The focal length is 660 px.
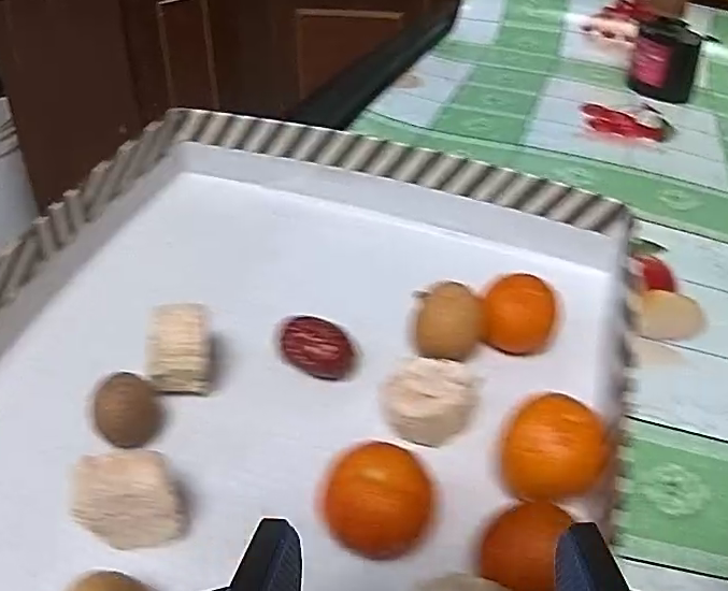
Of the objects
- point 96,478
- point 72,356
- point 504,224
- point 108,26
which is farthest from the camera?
point 108,26

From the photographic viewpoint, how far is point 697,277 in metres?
0.289

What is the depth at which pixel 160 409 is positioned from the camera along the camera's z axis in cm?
21.7

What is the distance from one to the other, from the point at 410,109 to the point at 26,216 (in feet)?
5.231

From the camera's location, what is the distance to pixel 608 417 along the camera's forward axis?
200 millimetres

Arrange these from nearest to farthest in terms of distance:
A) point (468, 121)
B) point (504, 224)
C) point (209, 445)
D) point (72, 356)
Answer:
point (209, 445), point (72, 356), point (504, 224), point (468, 121)

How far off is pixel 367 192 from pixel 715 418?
0.589 feet

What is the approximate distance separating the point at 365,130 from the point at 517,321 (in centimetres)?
20.6

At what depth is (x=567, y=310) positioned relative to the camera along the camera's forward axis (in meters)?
0.265

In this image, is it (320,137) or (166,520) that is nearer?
(166,520)

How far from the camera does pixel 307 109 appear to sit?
1.426 feet

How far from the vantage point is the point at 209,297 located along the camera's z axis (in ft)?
0.859

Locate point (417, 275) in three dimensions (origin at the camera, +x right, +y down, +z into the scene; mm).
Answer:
(22, -8, 277)

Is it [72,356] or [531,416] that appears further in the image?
[72,356]

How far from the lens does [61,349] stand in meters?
0.236

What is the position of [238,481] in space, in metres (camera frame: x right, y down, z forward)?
(-0.040, 0.057, 0.197)

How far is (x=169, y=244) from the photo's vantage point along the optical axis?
28.8cm

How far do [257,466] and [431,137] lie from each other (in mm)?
262

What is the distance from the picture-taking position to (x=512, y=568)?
152mm

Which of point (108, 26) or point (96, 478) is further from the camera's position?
point (108, 26)

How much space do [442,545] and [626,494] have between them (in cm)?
6.6

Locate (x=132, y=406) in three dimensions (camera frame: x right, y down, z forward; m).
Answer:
(-0.073, 0.033, 0.197)

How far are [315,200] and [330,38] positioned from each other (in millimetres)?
1141
